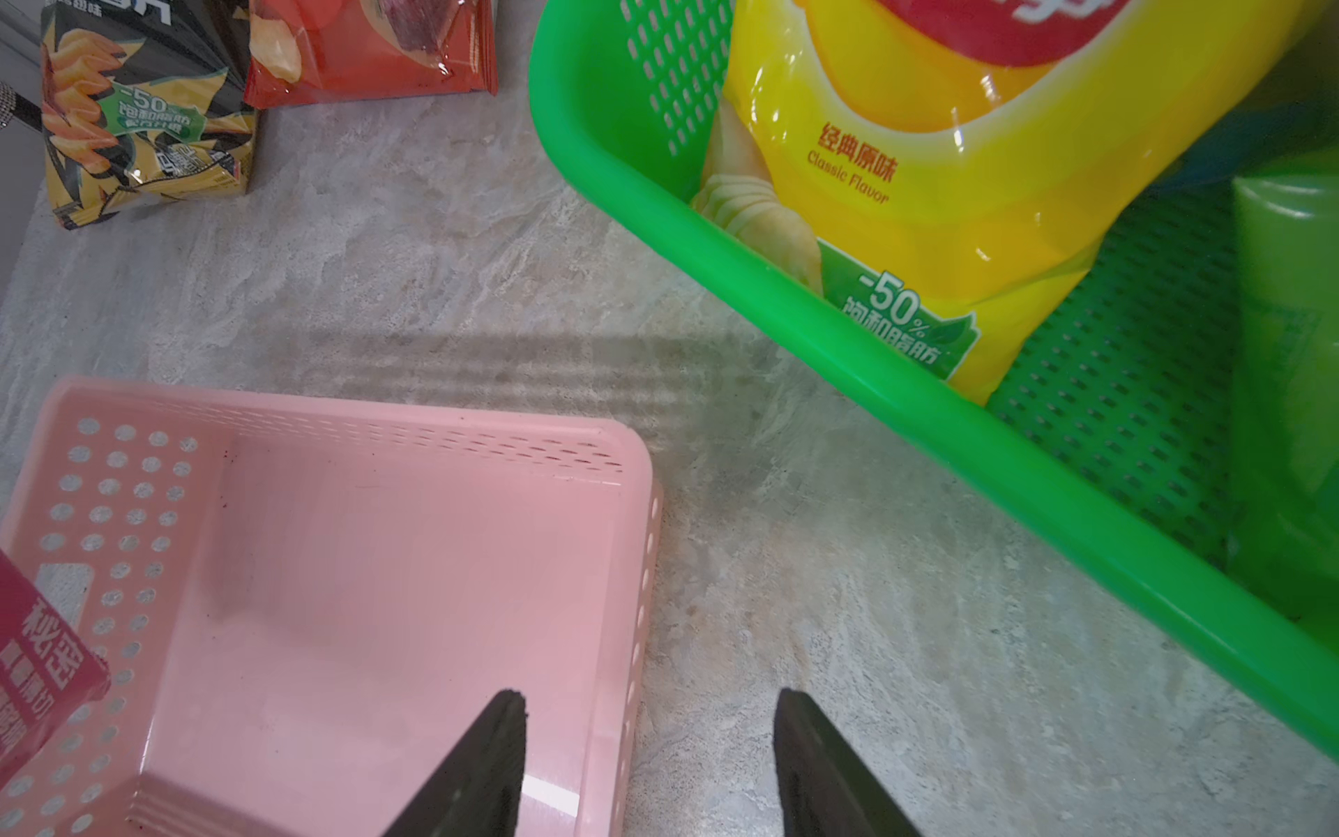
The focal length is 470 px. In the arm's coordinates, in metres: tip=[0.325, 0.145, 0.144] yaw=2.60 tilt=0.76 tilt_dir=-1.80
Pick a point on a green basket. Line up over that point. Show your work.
Green basket: at (1095, 446)
Where the gripper would land: (732, 631)
Gap right in the image ≈ 0.149 m
Gap up in the image ≈ 0.072 m
Image right, in the arm's axes = (cos(yaw), sin(yaw)) = (cos(2.60), sin(2.60)) = (-0.857, 0.516)
Image up, in the arm's axes = (-sin(yaw), cos(yaw)) = (-0.516, -0.857)
Move = gap right * image right + gap up * image up = 0.149 * (-0.857, 0.516) + 0.072 * (-0.516, -0.857) = (-0.165, 0.015) m
New position = tip + move = (0.325, 0.145) + (-0.165, 0.015) = (0.160, 0.160) m
Length of the move = sqrt((-0.165)^2 + 0.015^2) = 0.166 m
Already lined up (within 0.02 m)? 0.166 >= 0.02, so no
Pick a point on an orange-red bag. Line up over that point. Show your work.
Orange-red bag: at (332, 50)
Where the gripper would land: (732, 631)
Gap right in the image ≈ -0.238 m
Gap up in the image ≈ 0.330 m
Image right, in the arm's axes = (cos(yaw), sin(yaw)) = (cos(2.60), sin(2.60)) = (-0.857, 0.516)
Image up, in the arm's axes = (-sin(yaw), cos(yaw)) = (-0.516, -0.857)
Move = gap right * image right + gap up * image up = -0.238 * (-0.857, 0.516) + 0.330 * (-0.516, -0.857) = (0.034, -0.406) m
New position = tip + move = (0.325, 0.145) + (0.034, -0.406) = (0.359, -0.261) m
Length of the move = sqrt(0.034^2 + (-0.406)^2) = 0.407 m
Already lined up (within 0.02 m)? 0.407 >= 0.02, so no
